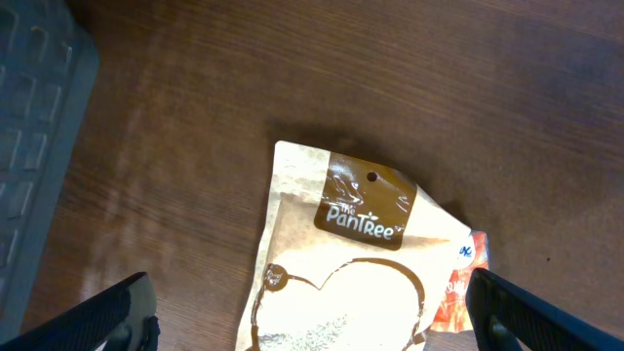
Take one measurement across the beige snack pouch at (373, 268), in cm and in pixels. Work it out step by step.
True size ≈ 15.1 cm
Opposite edges: (259, 245), (445, 283)
Size in pixels = √((445 − 259)² + (283 − 245)²) = 190 px
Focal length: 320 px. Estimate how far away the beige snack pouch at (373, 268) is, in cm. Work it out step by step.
Depth = focal length × true size ÷ size in pixels = 320 × 15.1 ÷ 190 = 25.4 cm
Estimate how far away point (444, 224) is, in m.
0.235
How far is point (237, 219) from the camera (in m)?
0.273
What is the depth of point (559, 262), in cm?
26.5
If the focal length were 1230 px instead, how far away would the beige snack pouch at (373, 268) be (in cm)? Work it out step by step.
Depth = focal length × true size ÷ size in pixels = 1230 × 15.1 ÷ 190 = 97.8 cm
